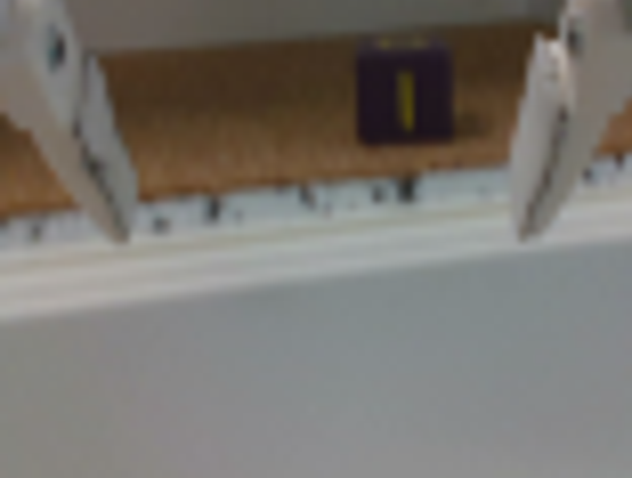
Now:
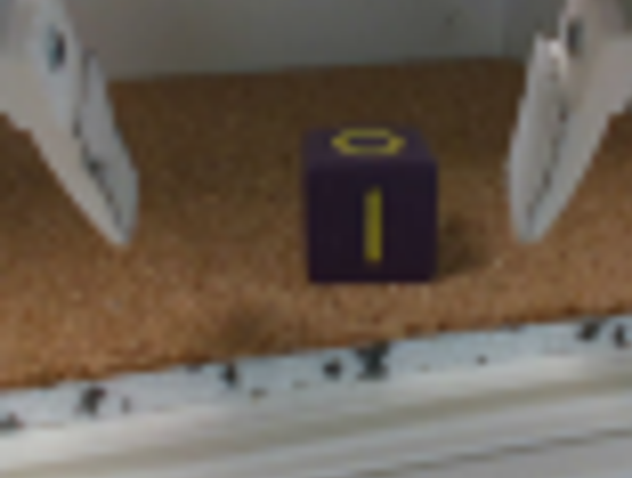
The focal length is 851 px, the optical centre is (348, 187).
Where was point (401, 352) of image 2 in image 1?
[427, 180]
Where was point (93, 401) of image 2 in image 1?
[215, 208]
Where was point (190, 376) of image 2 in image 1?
[280, 194]
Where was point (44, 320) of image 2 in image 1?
[177, 166]
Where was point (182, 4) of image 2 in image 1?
out of view
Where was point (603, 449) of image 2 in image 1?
[566, 228]
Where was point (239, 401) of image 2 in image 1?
[313, 213]
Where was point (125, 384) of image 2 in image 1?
[236, 198]
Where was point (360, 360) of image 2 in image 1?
[398, 186]
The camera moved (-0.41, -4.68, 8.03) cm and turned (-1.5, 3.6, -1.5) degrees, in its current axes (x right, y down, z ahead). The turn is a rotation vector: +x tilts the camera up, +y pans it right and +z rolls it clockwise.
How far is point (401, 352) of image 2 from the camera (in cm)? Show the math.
Match in image 1: (427, 180)
Lens distortion: small
Corrected for the turn = (427, 180) rotated by (1.5, -3.6, 1.5) degrees = (374, 159)
Shift in y = 159 − 352 = -193 px
Pixels from centre = 159 − 187 = -28 px
Depth = (focal length × move down − pixels from centre × move ahead) ÷ shift = (851 × (-4.68) − (-28) × 8.03) ÷ (-193) = (-3982.68 − (-224.84)) ÷ (-193) = -3757.84 ÷ (-193) = 19.5 cm
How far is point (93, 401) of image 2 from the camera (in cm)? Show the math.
Match in image 1: (215, 208)
Lens distortion: small
Corrected for the turn = (215, 208) rotated by (1.5, -3.6, 1.5) degrees = (159, 182)
Shift in y = 182 − 401 = -219 px
Pixels from centre = 182 − 187 = -5 px
Depth = (focal length × move down − pixels from centre × move ahead) ÷ shift = (851 × (-4.68) − (-5) × 8.03) ÷ (-219) = (-3982.68 − (-40.15)) ÷ (-219) = -3942.53 ÷ (-219) = 18.0 cm
